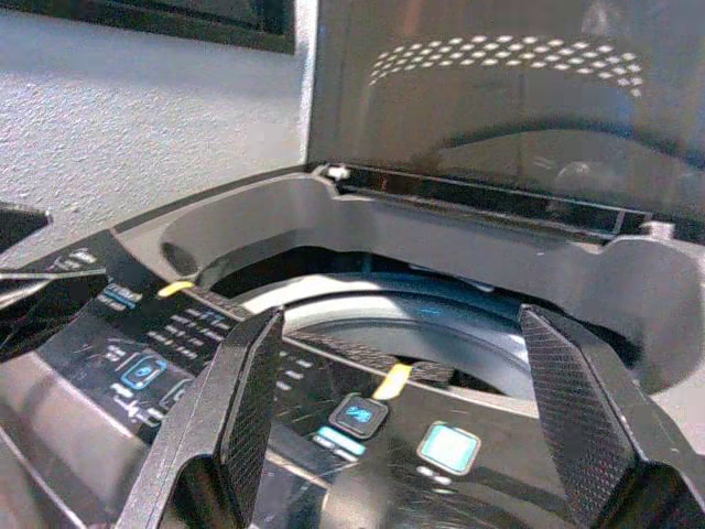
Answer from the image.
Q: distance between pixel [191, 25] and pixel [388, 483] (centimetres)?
Around 56.3cm

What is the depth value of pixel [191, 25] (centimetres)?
Around 53.5cm

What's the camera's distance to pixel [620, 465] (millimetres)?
Around 68mm

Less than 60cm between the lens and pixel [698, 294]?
Yes

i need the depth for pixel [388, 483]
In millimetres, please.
Around 151mm

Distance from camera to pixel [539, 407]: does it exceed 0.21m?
No

